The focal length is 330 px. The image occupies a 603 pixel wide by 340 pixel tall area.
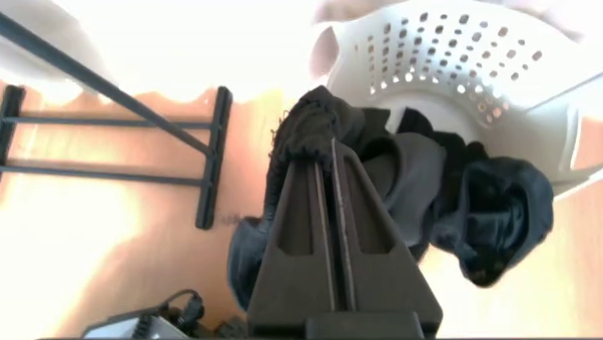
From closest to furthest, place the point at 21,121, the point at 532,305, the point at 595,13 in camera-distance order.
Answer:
1. the point at 595,13
2. the point at 532,305
3. the point at 21,121

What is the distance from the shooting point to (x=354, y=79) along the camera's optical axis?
680 millimetres

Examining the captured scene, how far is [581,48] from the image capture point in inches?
19.00

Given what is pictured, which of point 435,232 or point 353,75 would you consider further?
point 353,75

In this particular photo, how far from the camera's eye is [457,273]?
0.749 metres

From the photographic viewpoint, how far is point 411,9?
58.1 centimetres

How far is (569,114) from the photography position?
50.9 centimetres

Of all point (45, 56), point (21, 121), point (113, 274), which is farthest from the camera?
point (21, 121)

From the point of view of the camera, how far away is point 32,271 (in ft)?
3.045

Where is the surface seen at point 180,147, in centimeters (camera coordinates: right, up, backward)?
(-35.1, 6.4, -94.0)

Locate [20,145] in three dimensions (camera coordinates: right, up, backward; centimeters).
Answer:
(-91.8, 7.9, -104.0)

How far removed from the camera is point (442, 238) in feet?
1.591

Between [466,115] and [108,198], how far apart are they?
3.293 feet

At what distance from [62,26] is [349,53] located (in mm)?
661

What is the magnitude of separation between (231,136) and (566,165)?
2.443 feet

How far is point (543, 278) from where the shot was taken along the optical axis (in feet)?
2.365

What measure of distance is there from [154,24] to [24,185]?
70.6 cm

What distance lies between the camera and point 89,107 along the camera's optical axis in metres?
1.032

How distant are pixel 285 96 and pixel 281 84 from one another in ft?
0.130

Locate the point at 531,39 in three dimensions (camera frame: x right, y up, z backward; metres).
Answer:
(0.388, 0.220, -0.543)

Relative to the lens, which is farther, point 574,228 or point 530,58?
point 574,228

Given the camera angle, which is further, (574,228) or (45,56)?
(574,228)

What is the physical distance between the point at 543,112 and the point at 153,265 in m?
0.949
